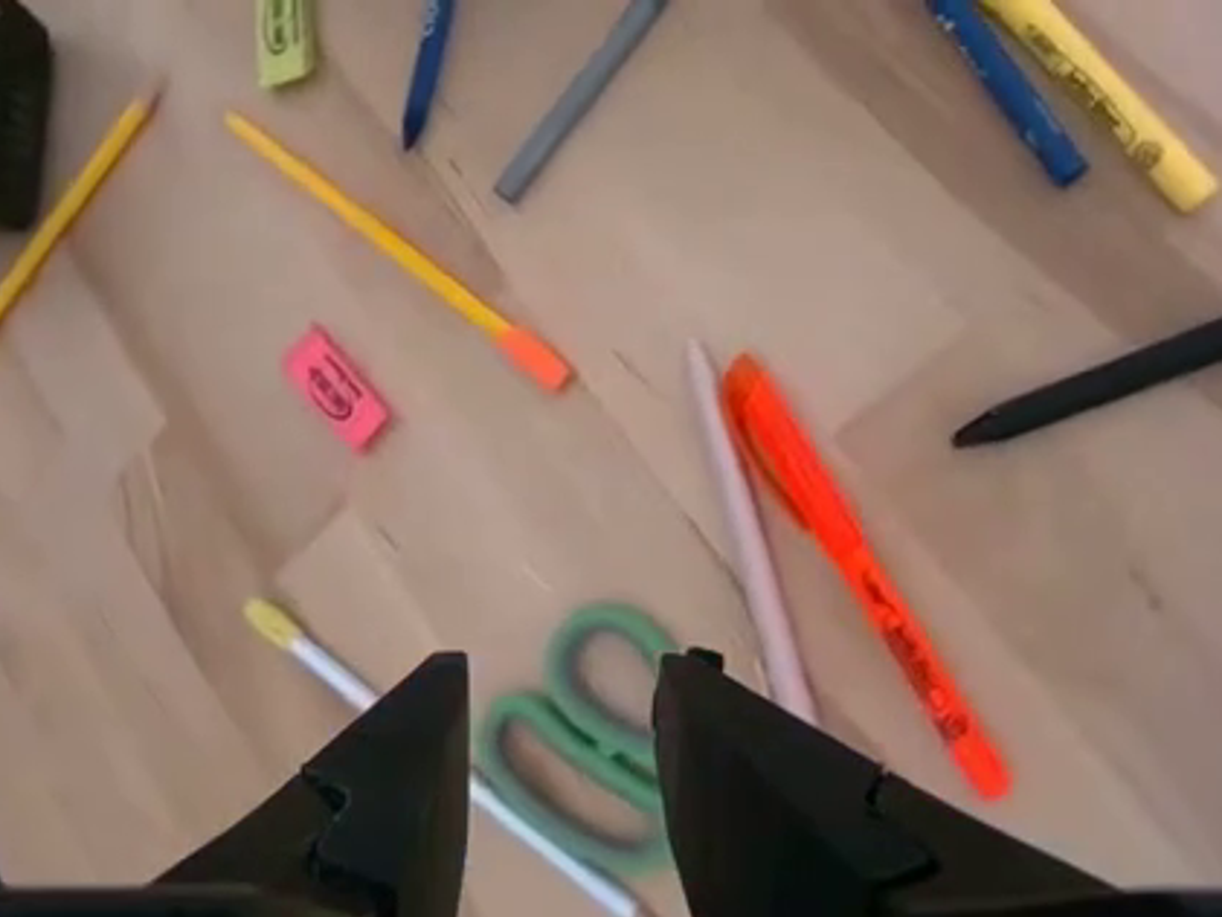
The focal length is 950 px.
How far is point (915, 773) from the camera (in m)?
0.260
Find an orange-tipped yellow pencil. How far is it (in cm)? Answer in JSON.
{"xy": [538, 361], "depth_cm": 30.2}
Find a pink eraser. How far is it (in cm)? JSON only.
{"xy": [320, 367], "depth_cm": 33.8}
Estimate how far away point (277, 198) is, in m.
0.354
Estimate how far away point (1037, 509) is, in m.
0.248
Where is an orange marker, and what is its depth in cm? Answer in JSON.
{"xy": [770, 436], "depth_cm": 27.1}
